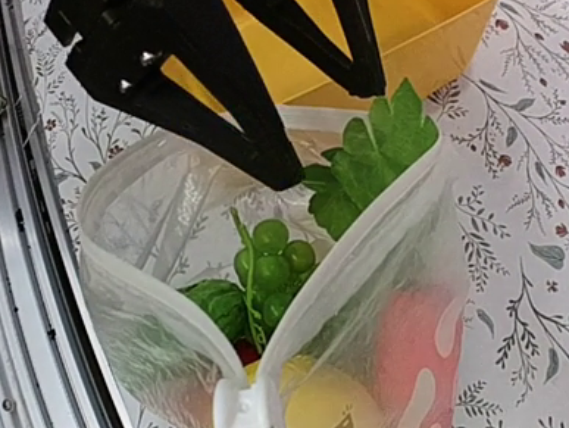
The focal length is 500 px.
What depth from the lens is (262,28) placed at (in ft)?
1.592

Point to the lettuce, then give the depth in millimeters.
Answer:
[372, 153], 199 millimeters

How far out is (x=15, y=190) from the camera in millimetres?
447

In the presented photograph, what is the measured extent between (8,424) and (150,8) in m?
0.384

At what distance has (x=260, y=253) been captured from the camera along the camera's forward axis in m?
0.264

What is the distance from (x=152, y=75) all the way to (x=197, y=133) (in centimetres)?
2.6

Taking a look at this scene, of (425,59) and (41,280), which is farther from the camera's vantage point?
(41,280)

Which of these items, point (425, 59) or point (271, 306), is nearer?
point (271, 306)

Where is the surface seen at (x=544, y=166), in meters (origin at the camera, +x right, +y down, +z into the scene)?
(0.228, -0.039, 0.399)

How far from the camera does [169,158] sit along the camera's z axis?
0.667 feet

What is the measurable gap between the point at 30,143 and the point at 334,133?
0.386 m

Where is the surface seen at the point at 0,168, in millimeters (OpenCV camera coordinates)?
(-291, -45, 457)

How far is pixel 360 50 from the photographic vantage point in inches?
7.40

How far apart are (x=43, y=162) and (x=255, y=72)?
0.391 metres

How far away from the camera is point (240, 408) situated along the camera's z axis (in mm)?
79

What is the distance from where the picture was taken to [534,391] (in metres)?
0.329

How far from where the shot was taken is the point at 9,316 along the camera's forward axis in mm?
392

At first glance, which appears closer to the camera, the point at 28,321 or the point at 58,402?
the point at 58,402

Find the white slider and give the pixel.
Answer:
(255,422)
